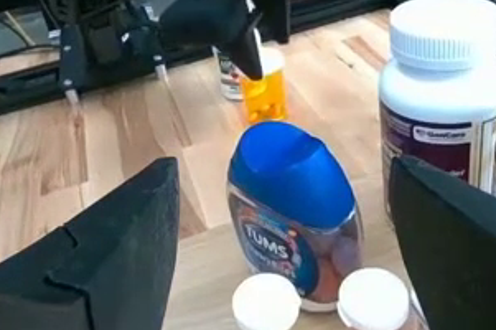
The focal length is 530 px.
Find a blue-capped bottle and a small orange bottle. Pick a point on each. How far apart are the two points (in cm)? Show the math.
Blue-capped bottle: pixel (292, 203), depth ≈ 23.1 cm
Small orange bottle: pixel (262, 91), depth ≈ 47.5 cm
Difference in the image plane ≈ 4.7 cm
Depth difference = 47.5 − 23.1 = 24.4 cm
Straight-line distance = √(difference in the image plane² + depth difference²) = √(4.7² + 24.4²) = 24.8 cm
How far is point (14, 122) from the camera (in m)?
0.583
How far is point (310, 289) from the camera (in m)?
0.247
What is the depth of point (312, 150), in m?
0.235
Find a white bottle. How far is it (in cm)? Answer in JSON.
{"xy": [447, 84], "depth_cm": 24.2}
